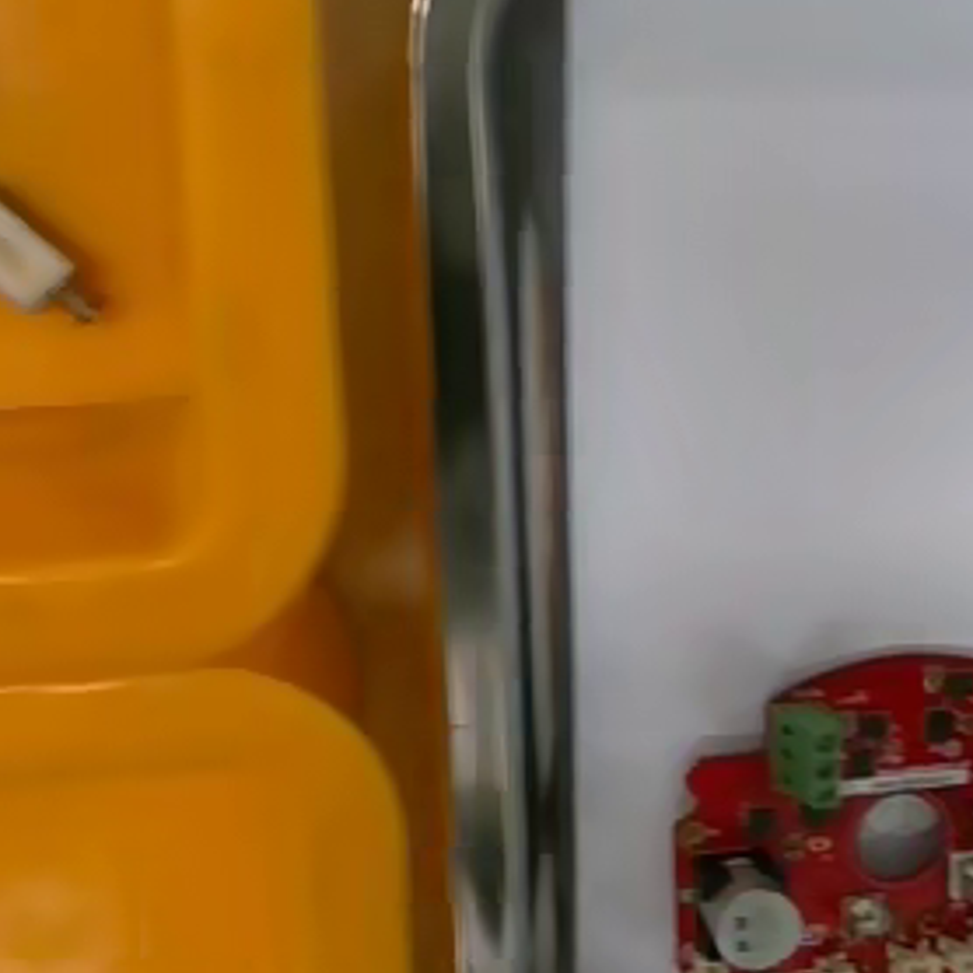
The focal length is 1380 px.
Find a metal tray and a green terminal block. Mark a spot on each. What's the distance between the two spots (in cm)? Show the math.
Metal tray: pixel (488, 15), depth ≈ 19.8 cm
Green terminal block: pixel (803, 747), depth ≈ 25.4 cm
Offset in the image plane ≈ 13.0 cm
Depth offset = 25.4 - 19.8 = 5.6 cm
Distance = √(offset in the image plane² + depth offset²) = √(13.0² + 5.6²) = 14.2 cm
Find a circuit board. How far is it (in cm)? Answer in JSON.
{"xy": [897, 855], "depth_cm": 27.3}
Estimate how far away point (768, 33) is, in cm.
22.6
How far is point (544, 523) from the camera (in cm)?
24.4
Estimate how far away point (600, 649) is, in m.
0.255
